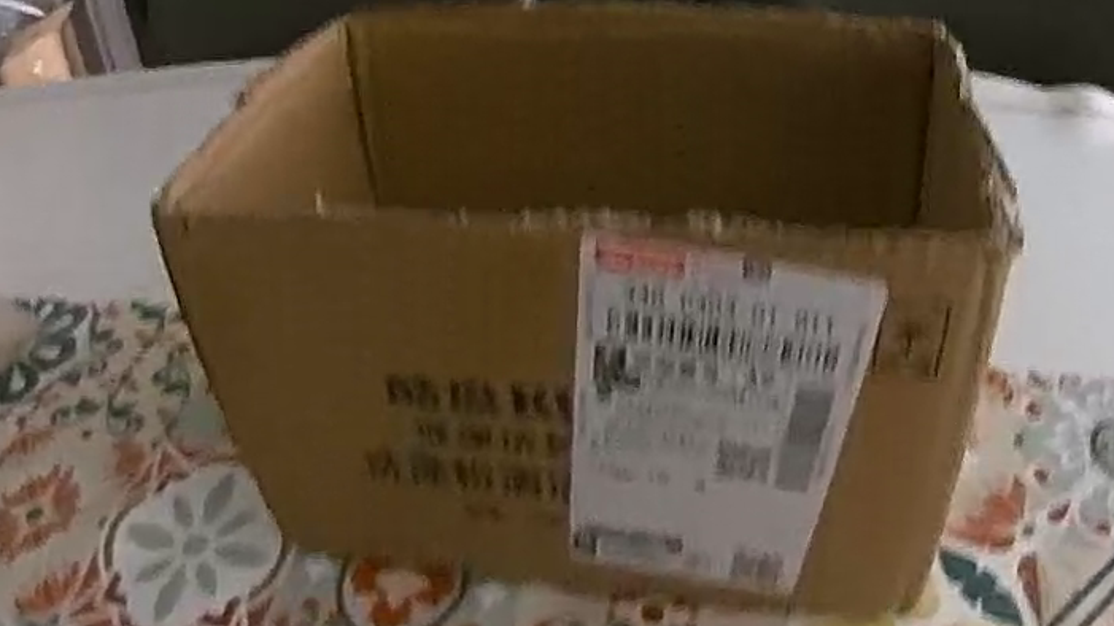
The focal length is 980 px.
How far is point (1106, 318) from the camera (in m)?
0.44
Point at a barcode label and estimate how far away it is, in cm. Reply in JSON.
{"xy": [714, 412], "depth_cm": 26.6}
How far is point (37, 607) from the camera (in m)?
0.34
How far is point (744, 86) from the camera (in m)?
0.35
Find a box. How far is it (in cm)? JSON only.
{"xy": [380, 348], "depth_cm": 26.8}
